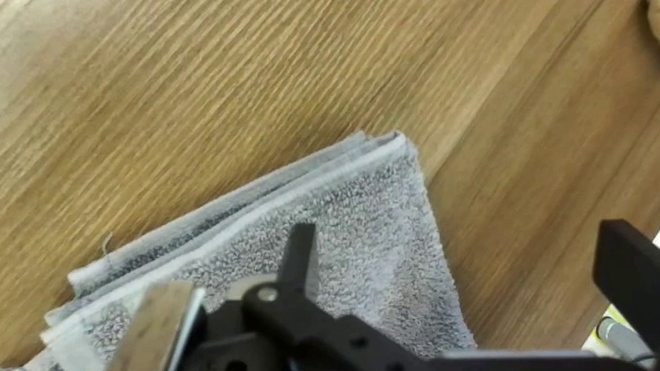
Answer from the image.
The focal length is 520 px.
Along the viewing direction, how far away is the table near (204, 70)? Approximately 8 inches.
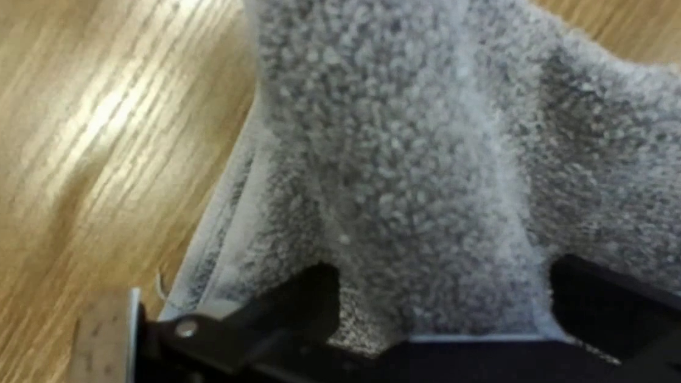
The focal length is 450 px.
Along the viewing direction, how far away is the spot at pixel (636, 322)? Approximately 4 inches.
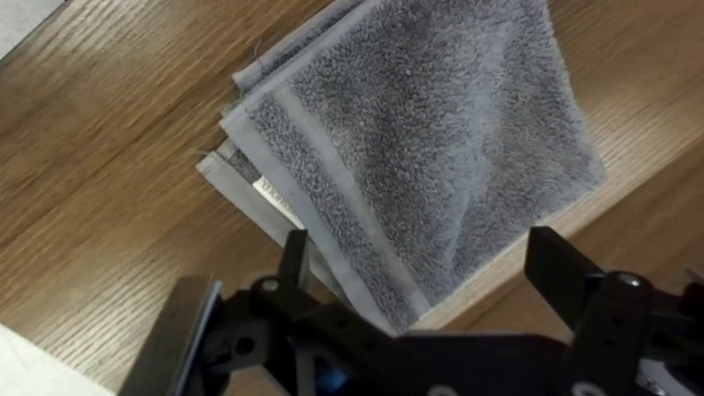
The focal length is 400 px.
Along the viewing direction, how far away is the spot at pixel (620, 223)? Approximately 11 inches.
